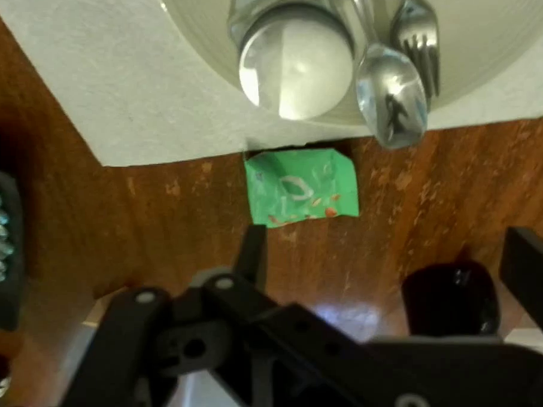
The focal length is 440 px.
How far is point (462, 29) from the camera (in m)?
0.240
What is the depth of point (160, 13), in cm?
25.7
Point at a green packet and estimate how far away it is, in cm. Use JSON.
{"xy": [302, 186], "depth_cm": 32.6}
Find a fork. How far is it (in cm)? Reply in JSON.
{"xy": [418, 35], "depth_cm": 23.5}
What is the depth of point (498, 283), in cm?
45.0
